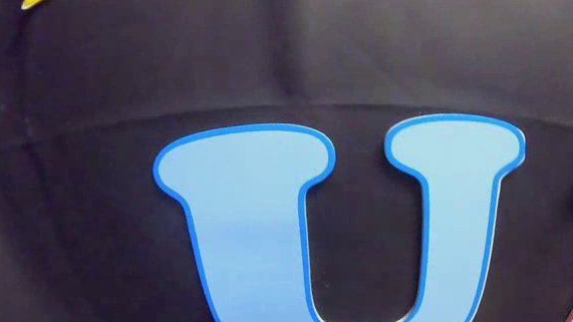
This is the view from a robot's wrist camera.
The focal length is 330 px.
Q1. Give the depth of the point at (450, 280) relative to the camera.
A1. 25.5 centimetres

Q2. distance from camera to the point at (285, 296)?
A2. 28.2 centimetres

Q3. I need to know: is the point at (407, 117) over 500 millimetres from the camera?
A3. nope

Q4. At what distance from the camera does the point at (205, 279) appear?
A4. 29.3 centimetres

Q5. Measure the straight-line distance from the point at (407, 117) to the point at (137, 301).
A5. 36.8 centimetres

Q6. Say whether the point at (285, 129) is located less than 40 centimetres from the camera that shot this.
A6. yep

